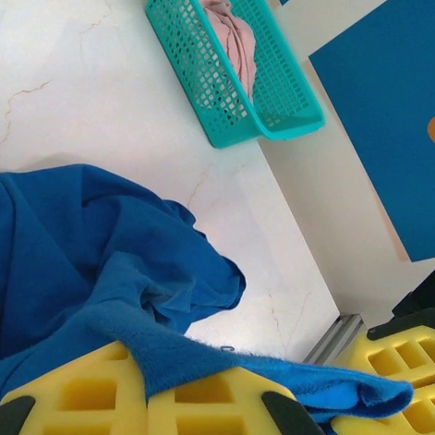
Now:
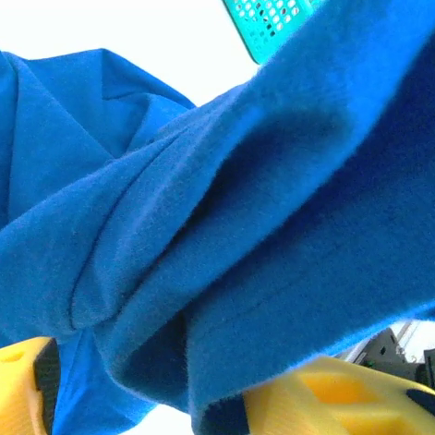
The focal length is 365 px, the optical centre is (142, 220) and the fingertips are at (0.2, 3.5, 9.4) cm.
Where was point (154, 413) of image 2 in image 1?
out of view
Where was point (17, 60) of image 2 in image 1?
[14, 192]
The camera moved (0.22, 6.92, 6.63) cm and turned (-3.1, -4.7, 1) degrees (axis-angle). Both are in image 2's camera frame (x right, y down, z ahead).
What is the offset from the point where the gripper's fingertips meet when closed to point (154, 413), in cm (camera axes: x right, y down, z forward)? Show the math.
Same point in image 1: out of view, so can't triangulate
Estimated depth ~ 27.4 cm
Right of the camera ~ 0.9 cm
Down from the camera ~ 14.7 cm
Offset = (right, down, depth) - fingertips = (0.9, 14.7, 27.4) - (0.2, 3.5, 9.4) = (0.7, 11.2, 18.0) cm
Between the fingers? no
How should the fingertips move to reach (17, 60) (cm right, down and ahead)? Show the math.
Same point in image 1: (14, 192)
Lens distortion: small
Corrected for the turn = (14, 192) rotated by (3.1, 4.7, -1) degrees = (46, 175)
Disparity in y = 175 - 60 = 115 px
Pixels from centre = 175 - 220 = -45 px
Depth = (focal length * move down - pixels from centre * move ahead) / disparity = (365 * 6.92 - (-45) * 6.63) / 115 = (2525.8 - (-298.35)) / 115 = 2824.15 / 115 = 24.6 cm
Right of the camera ~ -8.6 cm
Down from the camera ~ -10.9 cm
Offset = (right, down, depth) - fingertips = (-8.6, -10.9, 24.6) - (0.2, 3.5, 9.4) = (-8.8, -14.4, 15.2) cm
Between the fingers? no
